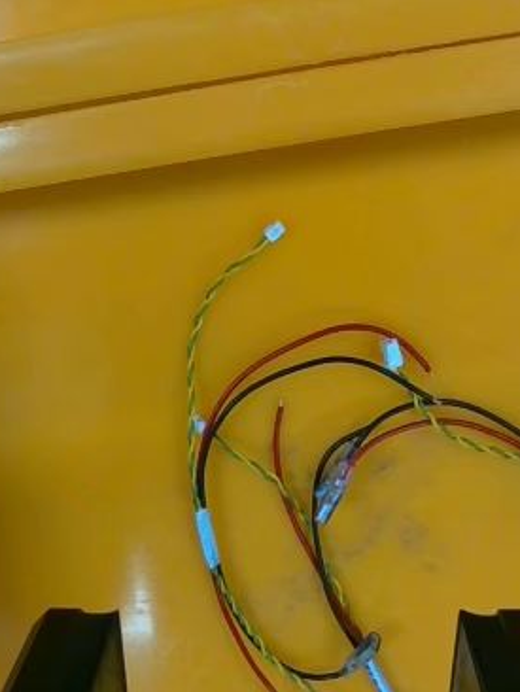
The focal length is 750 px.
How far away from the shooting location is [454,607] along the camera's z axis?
270 mm

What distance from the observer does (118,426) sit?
0.836ft

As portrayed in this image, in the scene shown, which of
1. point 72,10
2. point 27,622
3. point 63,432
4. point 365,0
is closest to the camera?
point 365,0

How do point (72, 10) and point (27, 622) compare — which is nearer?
point (72, 10)

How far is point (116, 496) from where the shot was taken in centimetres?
26.4

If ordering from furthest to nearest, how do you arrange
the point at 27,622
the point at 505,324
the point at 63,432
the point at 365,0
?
1. the point at 27,622
2. the point at 63,432
3. the point at 505,324
4. the point at 365,0

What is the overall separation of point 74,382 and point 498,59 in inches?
6.56

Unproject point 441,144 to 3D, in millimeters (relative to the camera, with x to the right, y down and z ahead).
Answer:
(54, -60, 215)

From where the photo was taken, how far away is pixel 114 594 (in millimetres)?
278

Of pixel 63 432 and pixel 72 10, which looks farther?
pixel 63 432

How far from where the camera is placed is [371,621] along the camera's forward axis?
27.4 cm

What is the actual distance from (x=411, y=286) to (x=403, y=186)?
32 mm

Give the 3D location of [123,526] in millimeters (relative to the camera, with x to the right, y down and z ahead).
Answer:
(-47, 62, 268)

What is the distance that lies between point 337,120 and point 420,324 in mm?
96

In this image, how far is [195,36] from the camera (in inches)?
6.01

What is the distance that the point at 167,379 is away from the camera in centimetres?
24.8

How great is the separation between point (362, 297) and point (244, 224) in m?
0.04

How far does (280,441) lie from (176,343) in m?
0.05

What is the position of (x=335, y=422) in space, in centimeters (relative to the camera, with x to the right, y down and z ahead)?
(2.5, 2.5, 24.9)

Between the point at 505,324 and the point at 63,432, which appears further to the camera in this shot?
the point at 63,432

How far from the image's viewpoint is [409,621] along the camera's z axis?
273 millimetres

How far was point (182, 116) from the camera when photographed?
0.16m
